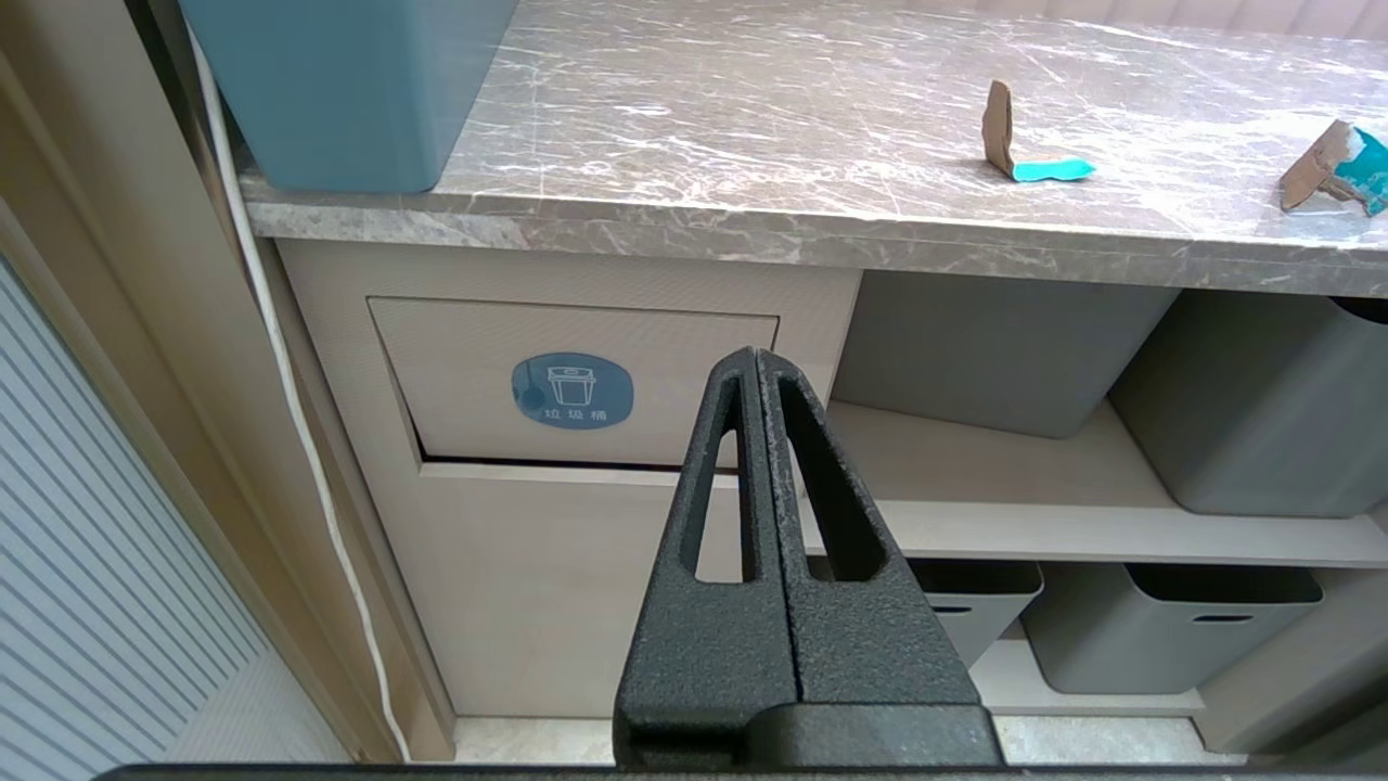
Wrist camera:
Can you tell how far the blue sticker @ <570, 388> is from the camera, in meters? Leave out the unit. 0.60
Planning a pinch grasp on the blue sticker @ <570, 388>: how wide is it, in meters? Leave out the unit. 0.10
